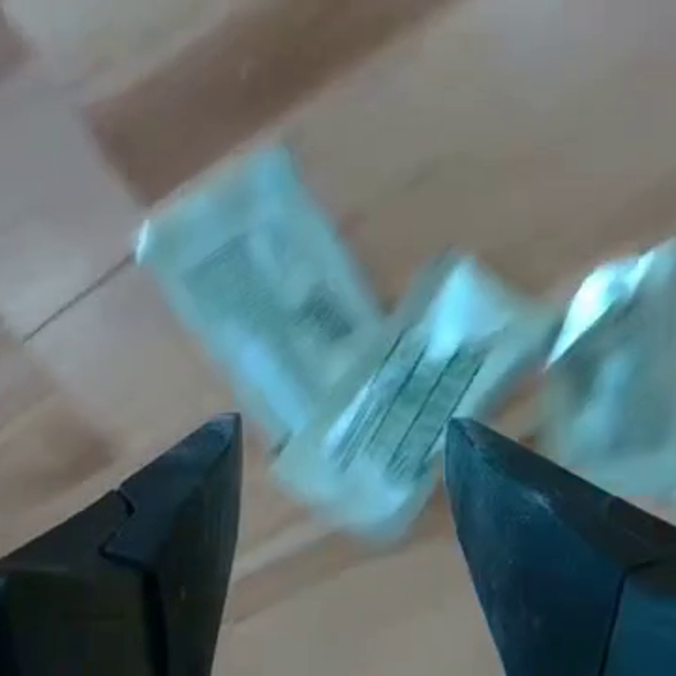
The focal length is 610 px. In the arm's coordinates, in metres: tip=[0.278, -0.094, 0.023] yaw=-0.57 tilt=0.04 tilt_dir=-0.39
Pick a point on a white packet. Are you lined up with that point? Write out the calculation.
White packet: pixel (241, 250)
Spot straight below the gripper: (340, 398)
Error right in the picture: about -0.020 m
Error up in the picture: about 0.031 m
Picture right, in the arm's axes = (cos(yaw), sin(yaw)) = (cos(-0.57), sin(-0.57)) = (0.842, -0.540)
Picture up, in the arm's axes = (-sin(yaw), cos(yaw)) = (0.540, 0.842)
Move = error right * picture right + error up * picture up = -0.020 * (0.842, -0.540) + 0.031 * (0.540, 0.842) = (0.000, 0.037) m
New position = tip + move = (0.278, -0.094) + (0.000, 0.037) = (0.278, -0.057) m
Length of the move = sqrt(0.000^2 + 0.037^2) = 0.037 m
Lined up (within 0.02 m)? 0.037 >= 0.02, so no
